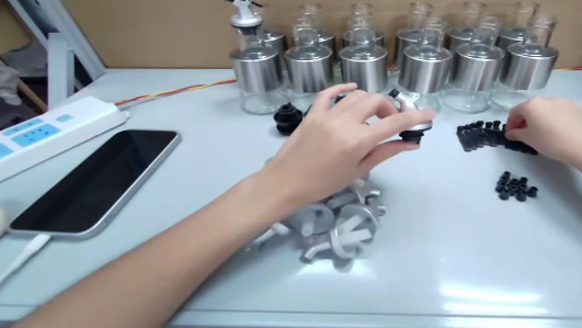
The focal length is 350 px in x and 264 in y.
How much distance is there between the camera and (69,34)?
0.519m

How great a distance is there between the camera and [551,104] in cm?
27.0

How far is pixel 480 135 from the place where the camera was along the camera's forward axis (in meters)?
0.359

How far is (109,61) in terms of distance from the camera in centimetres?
57.9

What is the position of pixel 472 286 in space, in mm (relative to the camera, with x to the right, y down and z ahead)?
(129, 110, 270)

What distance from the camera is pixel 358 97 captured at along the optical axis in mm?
248

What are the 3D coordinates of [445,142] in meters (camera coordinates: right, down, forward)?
(0.167, -0.027, 0.362)

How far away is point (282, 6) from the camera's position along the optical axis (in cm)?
41.9

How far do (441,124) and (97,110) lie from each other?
0.406 metres

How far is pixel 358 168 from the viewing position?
0.252 m

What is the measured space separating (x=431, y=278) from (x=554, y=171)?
17.8cm

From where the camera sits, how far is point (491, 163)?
33.6 centimetres

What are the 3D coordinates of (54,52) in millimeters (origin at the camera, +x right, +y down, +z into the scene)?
(-337, -215, 532)

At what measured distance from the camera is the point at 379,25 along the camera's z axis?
0.417 metres
